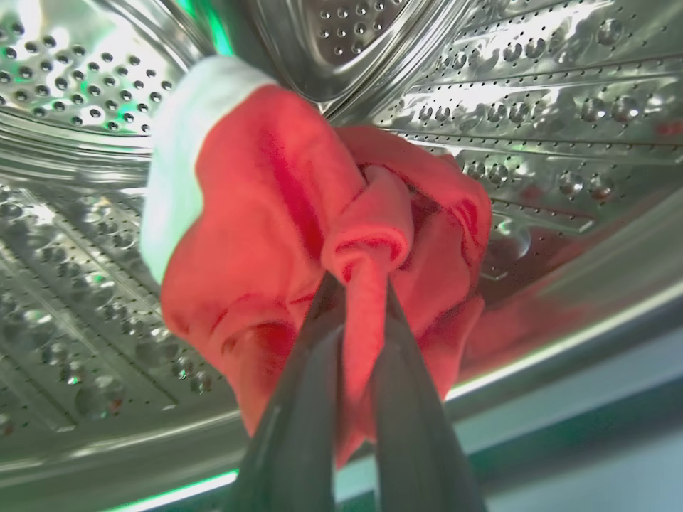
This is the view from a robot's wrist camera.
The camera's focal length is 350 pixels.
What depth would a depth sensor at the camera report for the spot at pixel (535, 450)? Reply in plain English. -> The camera is 12 cm from the spot at pixel (535, 450).
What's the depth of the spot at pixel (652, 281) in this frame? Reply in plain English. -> Somewhere near 11 cm.
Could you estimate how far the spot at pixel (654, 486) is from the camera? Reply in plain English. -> Roughly 10 cm from the viewpoint.
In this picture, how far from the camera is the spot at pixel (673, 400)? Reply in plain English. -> It's 10 cm away.
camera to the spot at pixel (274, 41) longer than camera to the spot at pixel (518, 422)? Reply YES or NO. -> YES.
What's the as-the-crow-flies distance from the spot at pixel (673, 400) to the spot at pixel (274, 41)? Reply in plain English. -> Close to 36 cm.
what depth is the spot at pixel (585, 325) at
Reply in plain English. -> Its depth is about 12 cm.
